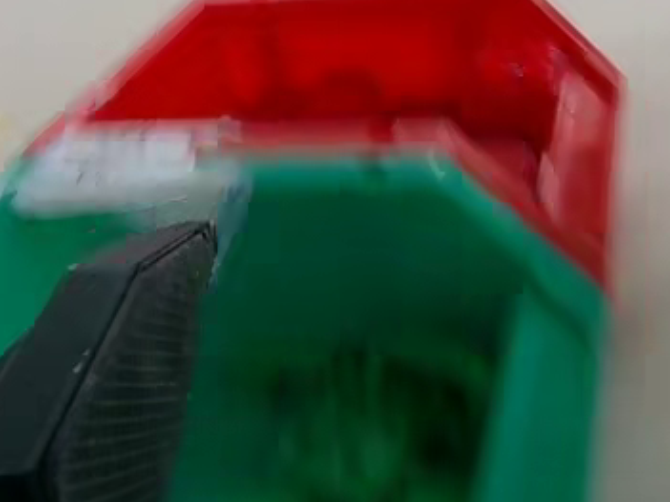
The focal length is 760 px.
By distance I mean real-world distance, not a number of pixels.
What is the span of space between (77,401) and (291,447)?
15.1 centimetres

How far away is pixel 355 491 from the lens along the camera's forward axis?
0.19 m

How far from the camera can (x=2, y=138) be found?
448 mm

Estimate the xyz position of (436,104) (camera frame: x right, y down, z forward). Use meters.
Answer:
(0.042, -0.060, 0.303)

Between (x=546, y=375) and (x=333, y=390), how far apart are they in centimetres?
6.9

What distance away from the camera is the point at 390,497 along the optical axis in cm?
18.8

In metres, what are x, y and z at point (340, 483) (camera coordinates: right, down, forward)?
(0.002, 0.059, 0.196)

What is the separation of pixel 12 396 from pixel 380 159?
5.10 inches

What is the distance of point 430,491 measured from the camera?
7.28 inches

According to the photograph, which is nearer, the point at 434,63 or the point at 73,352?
the point at 73,352

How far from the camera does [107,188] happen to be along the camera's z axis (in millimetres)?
214

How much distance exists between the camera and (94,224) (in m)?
0.22

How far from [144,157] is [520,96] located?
0.14 m

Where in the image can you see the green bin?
[361, 319]

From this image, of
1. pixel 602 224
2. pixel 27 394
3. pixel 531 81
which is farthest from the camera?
pixel 531 81

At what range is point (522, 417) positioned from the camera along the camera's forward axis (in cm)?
15.9

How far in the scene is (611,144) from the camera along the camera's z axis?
0.785 feet

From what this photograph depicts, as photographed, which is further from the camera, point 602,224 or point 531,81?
point 531,81
